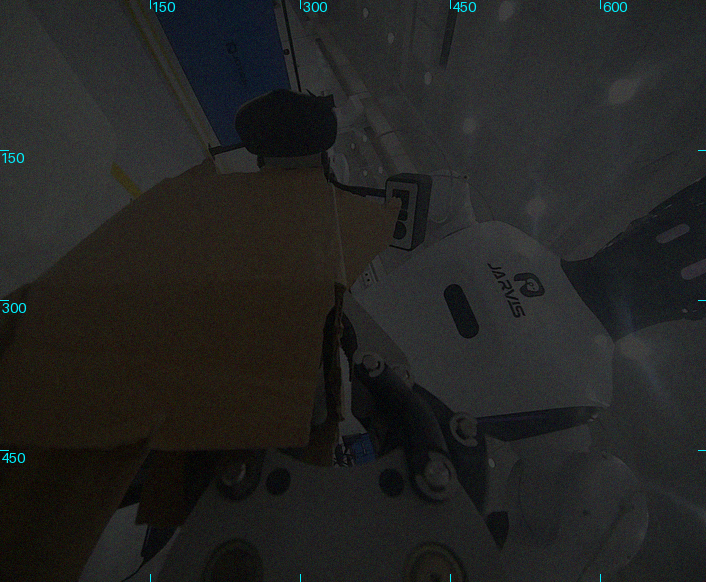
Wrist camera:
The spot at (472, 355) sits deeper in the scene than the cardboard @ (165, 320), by 0.24 m.
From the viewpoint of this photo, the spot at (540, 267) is 0.31 m away.
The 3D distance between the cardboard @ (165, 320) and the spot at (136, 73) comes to 2.70 m.
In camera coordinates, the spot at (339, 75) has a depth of 5.59 m.
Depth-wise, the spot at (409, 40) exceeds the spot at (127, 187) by 3.14 m.
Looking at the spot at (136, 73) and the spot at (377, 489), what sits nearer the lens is the spot at (377, 489).
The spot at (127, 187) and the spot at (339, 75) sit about 6.13 m from each other.
